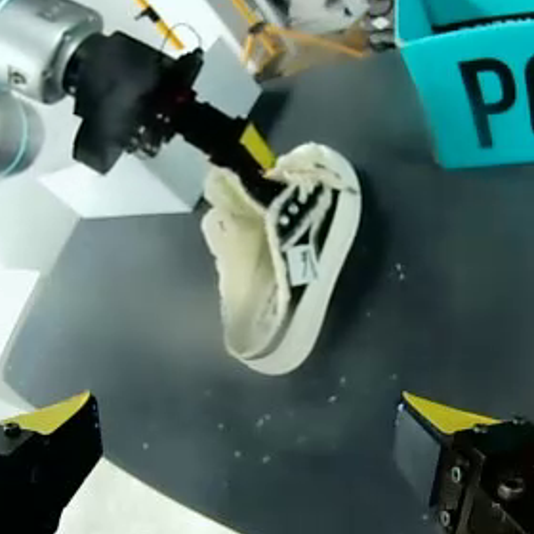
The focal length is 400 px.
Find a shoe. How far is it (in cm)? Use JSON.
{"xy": [277, 258], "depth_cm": 34.0}
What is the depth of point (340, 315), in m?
0.367
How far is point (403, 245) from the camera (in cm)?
36.8
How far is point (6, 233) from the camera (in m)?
1.463
